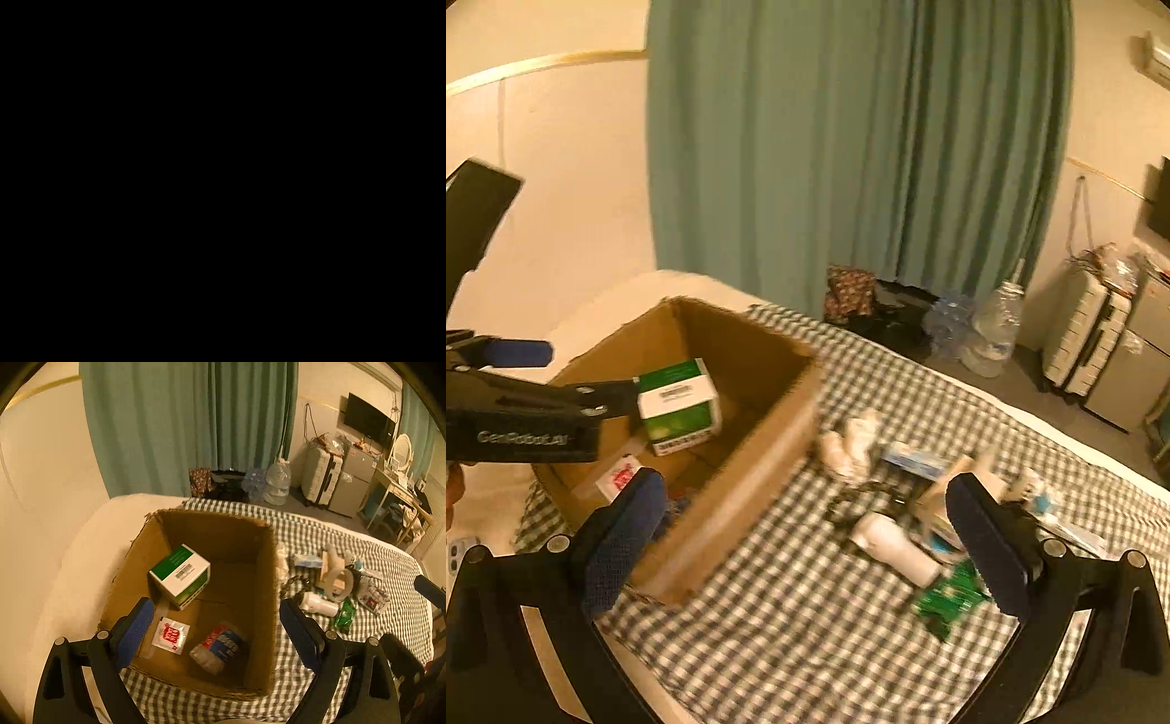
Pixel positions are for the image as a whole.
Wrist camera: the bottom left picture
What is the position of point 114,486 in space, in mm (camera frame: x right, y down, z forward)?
(-466, -300, 639)

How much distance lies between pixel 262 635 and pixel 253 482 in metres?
1.484

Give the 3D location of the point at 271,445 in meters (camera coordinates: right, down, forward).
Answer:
(0.615, -1.183, 1.564)

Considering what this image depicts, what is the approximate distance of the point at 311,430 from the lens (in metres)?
1.229

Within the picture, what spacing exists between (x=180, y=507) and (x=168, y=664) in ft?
1.351

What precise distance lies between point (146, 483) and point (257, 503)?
1.042 m

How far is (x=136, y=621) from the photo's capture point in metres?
0.085

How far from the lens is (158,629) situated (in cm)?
29.6

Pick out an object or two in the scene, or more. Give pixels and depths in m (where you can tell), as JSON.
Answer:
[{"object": "white headboard", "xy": [55, 557]}, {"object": "checked bedspread", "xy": [307, 534], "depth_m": 0.439}, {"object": "small fridge", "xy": [354, 481], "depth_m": 1.145}, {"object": "desk", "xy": [399, 490]}, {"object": "bed stand water jugs", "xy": [276, 481]}, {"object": "tape roll", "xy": [339, 584], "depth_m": 0.315}]

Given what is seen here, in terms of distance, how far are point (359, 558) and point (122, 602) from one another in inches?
24.03

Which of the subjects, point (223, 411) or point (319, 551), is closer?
point (319, 551)

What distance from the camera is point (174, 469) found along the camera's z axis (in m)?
1.069

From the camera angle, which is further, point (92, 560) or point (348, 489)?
point (348, 489)

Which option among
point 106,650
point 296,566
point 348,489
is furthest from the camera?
point 348,489

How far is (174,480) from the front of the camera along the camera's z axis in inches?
42.87

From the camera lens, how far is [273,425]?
4.504 feet

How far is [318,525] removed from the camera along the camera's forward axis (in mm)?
457

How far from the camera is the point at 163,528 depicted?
0.326 metres
